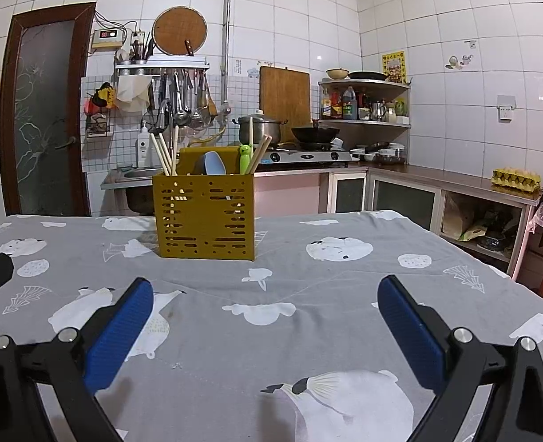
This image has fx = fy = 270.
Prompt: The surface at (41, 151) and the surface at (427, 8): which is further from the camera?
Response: surface at (427, 8)

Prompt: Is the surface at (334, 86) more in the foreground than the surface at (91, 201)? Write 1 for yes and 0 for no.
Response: 0

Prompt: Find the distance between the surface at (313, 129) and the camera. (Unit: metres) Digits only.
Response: 1.59

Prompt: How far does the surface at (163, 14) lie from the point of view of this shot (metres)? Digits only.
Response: 1.28

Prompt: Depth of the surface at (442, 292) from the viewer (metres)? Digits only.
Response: 0.29

